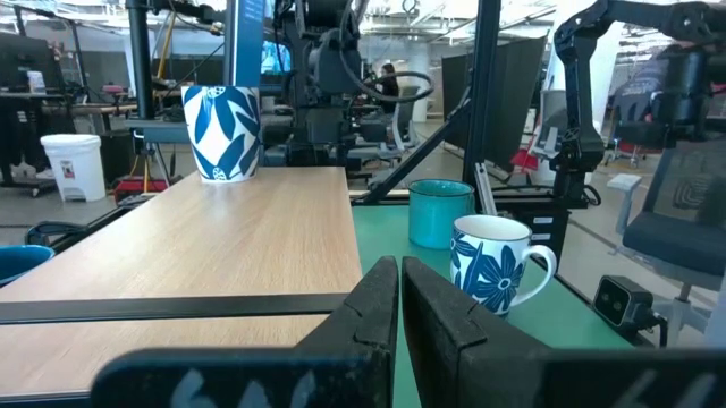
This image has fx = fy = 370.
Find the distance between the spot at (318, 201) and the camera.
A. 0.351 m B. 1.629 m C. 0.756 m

A. 0.351 m

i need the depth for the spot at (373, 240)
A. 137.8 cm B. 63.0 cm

B. 63.0 cm

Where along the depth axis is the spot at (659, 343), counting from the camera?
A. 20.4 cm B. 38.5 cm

B. 38.5 cm

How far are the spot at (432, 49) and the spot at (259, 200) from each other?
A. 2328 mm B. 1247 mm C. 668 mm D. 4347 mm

D. 4347 mm

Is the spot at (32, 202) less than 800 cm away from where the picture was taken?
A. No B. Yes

B. Yes

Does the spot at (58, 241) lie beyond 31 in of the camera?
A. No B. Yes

A. No

